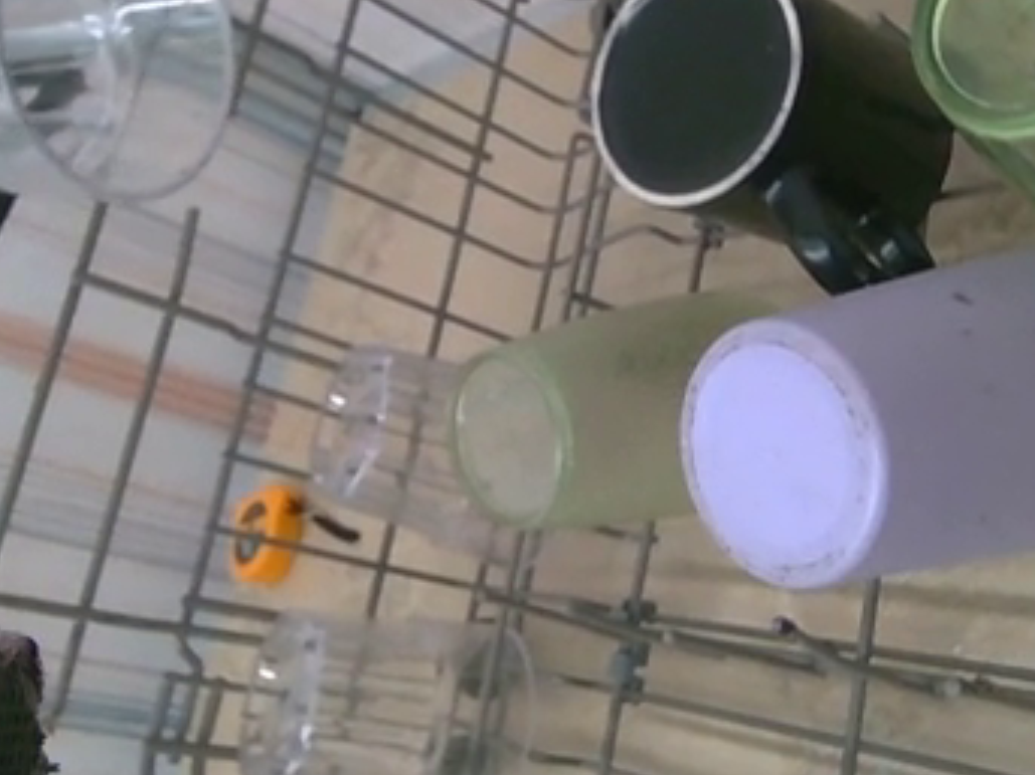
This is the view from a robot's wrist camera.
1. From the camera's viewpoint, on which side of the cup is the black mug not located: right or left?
Right
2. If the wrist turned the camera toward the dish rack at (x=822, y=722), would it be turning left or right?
Right
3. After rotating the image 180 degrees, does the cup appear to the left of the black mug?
Yes
